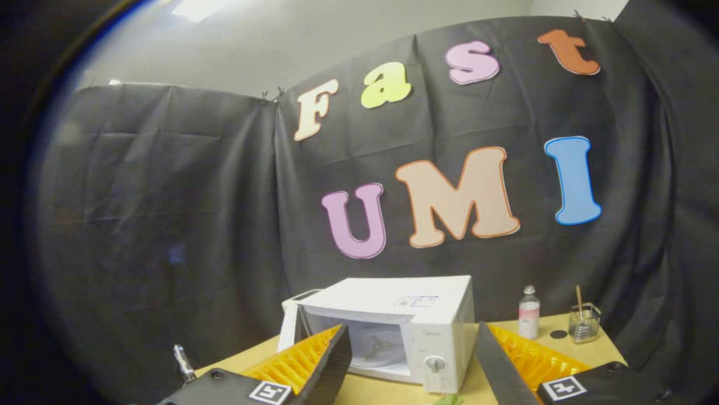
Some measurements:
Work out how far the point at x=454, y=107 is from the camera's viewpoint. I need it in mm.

777

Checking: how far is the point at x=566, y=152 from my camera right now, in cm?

56.7

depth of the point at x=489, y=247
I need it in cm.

70.5

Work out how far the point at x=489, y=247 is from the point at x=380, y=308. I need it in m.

0.432

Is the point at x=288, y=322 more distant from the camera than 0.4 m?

yes

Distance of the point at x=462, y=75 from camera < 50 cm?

no

